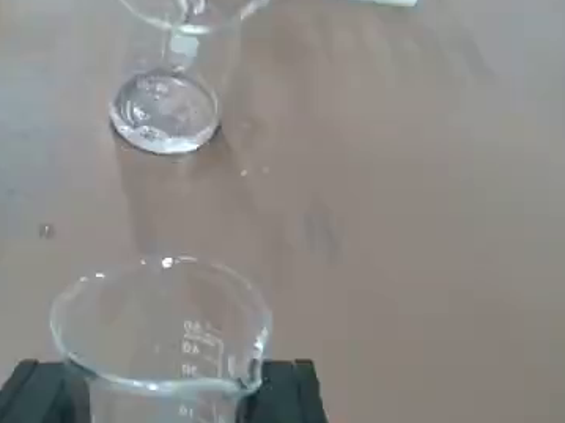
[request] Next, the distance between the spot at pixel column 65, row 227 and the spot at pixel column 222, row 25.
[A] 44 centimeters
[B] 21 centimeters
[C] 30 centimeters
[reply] B
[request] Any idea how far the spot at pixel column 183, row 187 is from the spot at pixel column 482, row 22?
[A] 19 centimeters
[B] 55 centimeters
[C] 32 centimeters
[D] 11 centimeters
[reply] C
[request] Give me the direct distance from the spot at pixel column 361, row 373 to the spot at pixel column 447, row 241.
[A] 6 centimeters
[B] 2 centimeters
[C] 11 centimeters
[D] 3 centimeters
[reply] C
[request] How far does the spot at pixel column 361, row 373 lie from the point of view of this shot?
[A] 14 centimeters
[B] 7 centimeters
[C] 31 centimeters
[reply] C
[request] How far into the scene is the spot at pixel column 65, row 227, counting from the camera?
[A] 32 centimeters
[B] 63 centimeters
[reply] A
